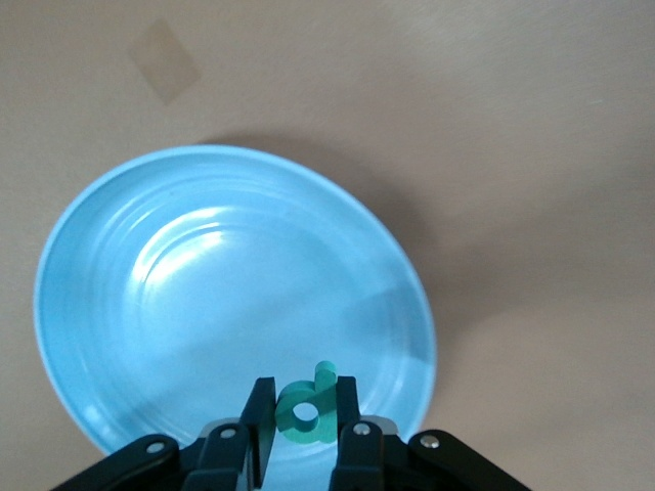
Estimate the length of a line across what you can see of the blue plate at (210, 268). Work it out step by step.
Real size ≈ 18.4 cm
Edge pixels: (34, 304), (421, 285)
Size in the image = sqrt((421 - 34)^2 + (304 - 285)^2) = 387 px
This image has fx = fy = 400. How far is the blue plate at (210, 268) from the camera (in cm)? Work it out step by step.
Depth = focal length * real size / size in the image = 400 * 18.4 / 387 = 19.0 cm
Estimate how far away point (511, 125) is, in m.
0.17
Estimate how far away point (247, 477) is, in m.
0.11
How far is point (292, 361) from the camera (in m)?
0.20
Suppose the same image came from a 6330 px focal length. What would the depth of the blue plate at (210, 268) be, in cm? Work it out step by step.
Depth = focal length * real size / size in the image = 6330 * 18.4 / 387 = 301.0 cm
